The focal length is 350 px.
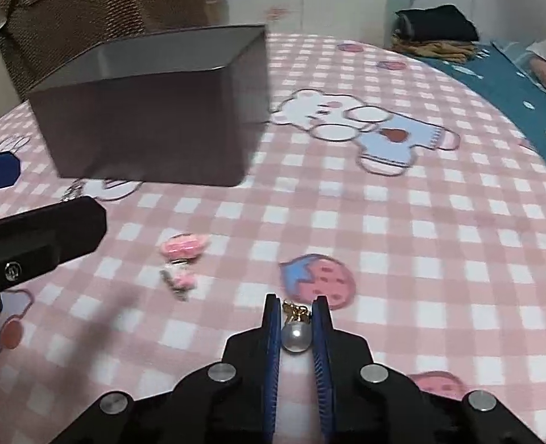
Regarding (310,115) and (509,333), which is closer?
(509,333)

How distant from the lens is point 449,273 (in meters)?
0.139

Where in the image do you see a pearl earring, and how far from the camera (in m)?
(295, 336), 0.122 m

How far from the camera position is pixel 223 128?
0.549ft

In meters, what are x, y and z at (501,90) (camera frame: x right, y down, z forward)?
(0.768, -0.445, 0.943)

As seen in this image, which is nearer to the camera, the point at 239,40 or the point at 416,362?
the point at 416,362

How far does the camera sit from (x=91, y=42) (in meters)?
0.705

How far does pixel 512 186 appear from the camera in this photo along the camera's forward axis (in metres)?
0.177

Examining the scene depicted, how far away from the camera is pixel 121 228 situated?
0.570ft

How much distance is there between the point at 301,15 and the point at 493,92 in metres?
0.854

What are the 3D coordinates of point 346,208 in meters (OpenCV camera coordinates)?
(0.037, -0.007, 0.174)

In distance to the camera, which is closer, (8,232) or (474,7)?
(8,232)

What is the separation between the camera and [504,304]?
4.83 inches

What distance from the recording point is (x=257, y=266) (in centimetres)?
15.1

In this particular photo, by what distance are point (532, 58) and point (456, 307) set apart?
1.485 m

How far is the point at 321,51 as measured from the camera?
0.361m

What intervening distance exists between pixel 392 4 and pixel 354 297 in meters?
1.525

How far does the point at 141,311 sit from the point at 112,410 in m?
0.077
